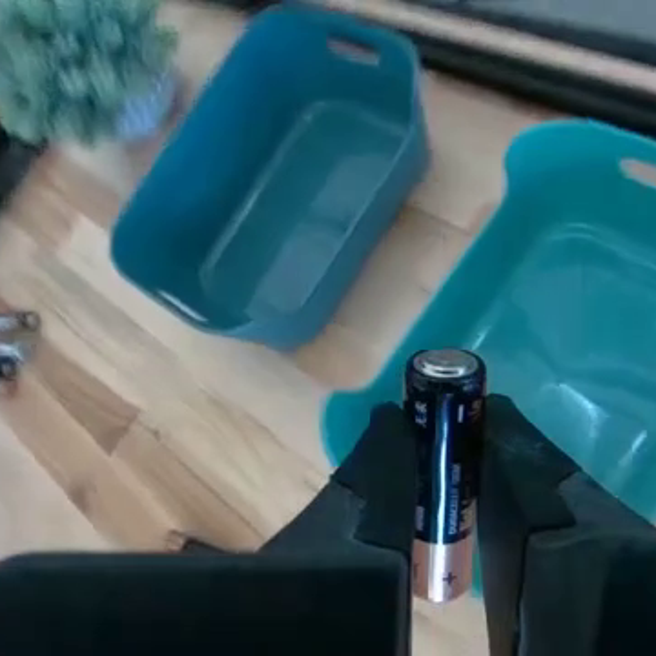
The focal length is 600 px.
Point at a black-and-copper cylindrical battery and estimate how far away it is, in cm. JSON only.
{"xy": [447, 372], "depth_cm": 9.5}
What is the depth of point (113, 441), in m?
0.43
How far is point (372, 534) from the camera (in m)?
0.06
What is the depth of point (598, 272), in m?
0.33
